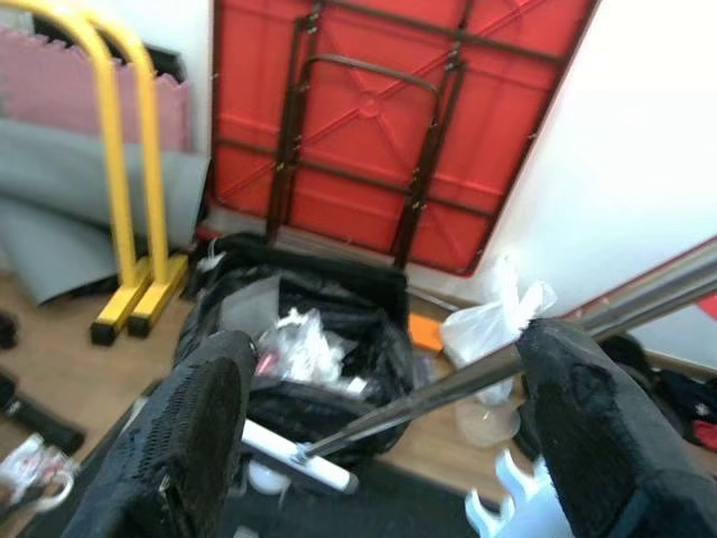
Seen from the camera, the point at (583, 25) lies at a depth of 100.8 cm.
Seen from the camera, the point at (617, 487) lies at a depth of 6.7 cm.
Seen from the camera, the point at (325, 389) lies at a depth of 91.8 cm.
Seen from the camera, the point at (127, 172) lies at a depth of 110.5 cm.
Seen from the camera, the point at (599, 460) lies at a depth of 7.1 cm.
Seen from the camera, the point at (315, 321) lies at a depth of 105.3 cm.
